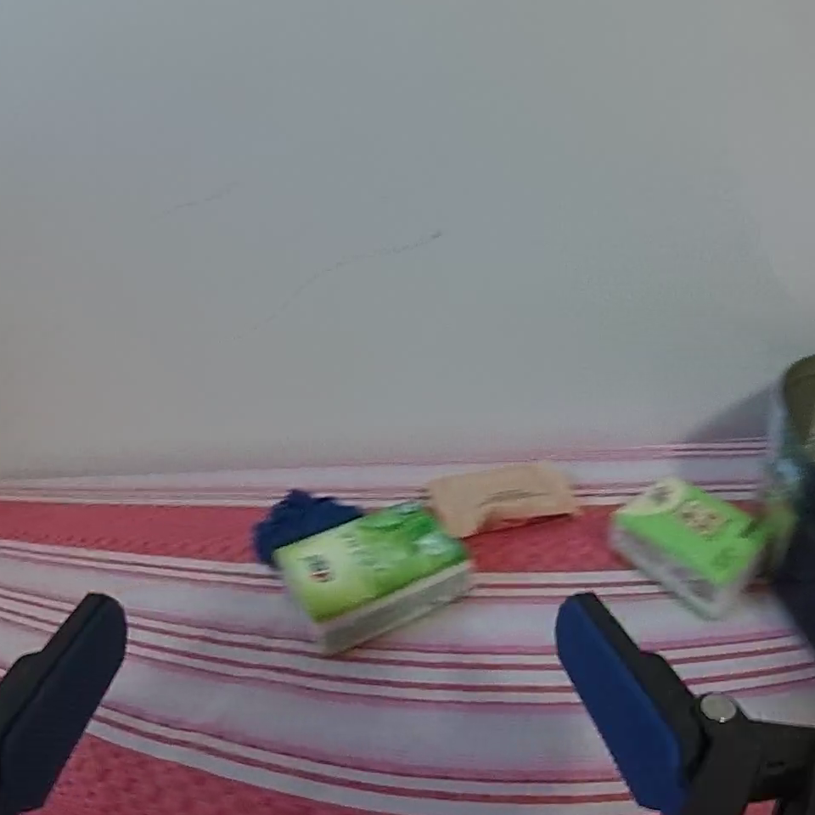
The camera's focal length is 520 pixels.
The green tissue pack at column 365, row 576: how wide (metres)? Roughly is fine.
I'd put it at 0.08 metres.
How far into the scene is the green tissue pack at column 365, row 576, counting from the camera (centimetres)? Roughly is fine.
Looks like 24 centimetres.
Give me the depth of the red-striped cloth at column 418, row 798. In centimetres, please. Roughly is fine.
The depth is 16 centimetres.
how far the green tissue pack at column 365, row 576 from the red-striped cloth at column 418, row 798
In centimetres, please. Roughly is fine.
Straight line: 10 centimetres.
